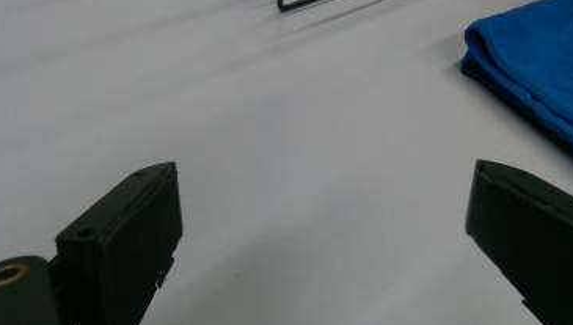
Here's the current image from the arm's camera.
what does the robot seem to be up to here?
the gripper is open and empty, maybe about to pick up or fold the cloth, but it's hard to say for sure.
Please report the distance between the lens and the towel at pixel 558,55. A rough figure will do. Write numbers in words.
Nine inches.
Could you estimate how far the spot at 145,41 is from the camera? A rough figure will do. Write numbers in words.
Eight inches.
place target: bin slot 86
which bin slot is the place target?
the place target is bin slot 86.
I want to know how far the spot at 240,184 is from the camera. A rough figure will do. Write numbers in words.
Six inches.
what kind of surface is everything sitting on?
it's a plain, smooth white or light grey surface.
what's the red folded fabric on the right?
it's blue, not red, and looks like a cloth.
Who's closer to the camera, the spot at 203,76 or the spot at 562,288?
The spot at 562,288.
